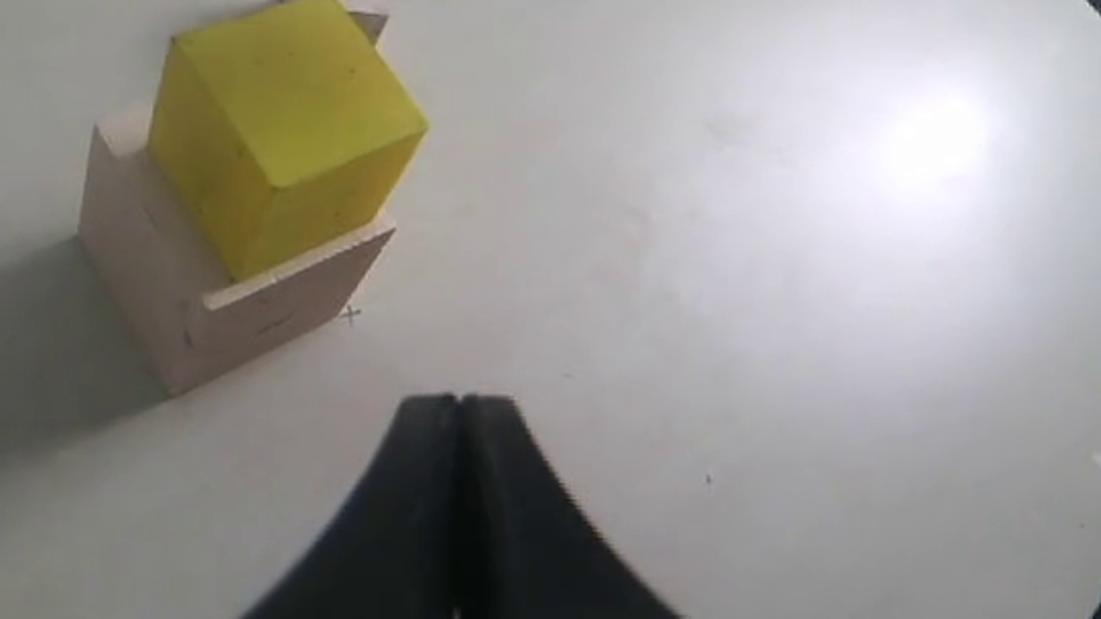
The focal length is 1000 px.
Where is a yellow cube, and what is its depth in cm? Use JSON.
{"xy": [287, 132], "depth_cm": 29.2}
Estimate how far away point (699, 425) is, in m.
0.461
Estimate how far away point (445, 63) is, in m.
0.518
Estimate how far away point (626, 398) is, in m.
0.454
